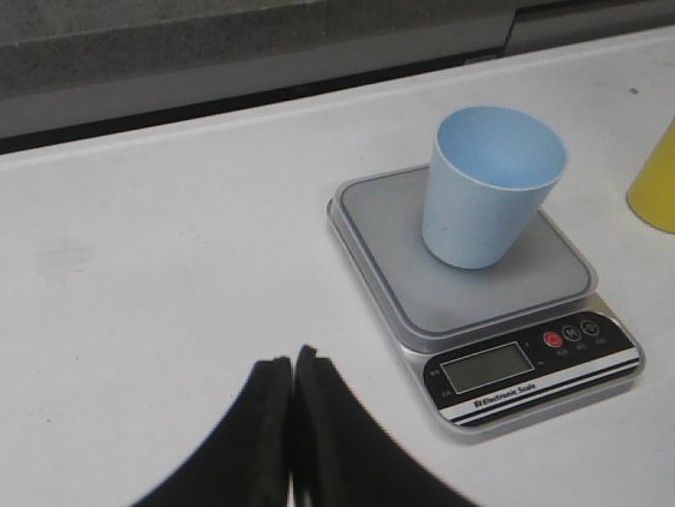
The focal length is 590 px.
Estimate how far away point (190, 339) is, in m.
0.389
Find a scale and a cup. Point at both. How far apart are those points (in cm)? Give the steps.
Scale: pixel (511, 343), depth ≈ 37.3 cm
Cup: pixel (497, 162), depth ≈ 37.5 cm
Gap in the image plane ≈ 11.4 cm
Depth gap = 37.5 - 37.3 = 0.2 cm
Total distance = √(gap in the image plane² + depth gap²) = √(11.4² + 0.2²) = 11.4 cm
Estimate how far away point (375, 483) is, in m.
0.073
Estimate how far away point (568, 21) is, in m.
0.632
